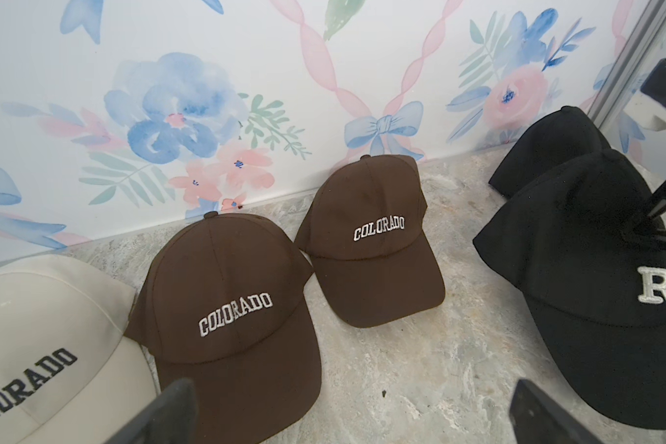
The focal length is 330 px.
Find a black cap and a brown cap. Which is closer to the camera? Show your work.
Black cap: at (633, 346), depth: about 29.4 cm
Brown cap: at (362, 240), depth: about 42.2 cm
Comparison: 29.4 < 42.2
Answer: black cap
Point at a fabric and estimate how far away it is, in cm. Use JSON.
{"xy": [9, 373], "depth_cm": 27.1}
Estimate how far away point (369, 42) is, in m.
0.457
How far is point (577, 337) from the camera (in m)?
0.310
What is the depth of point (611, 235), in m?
0.309
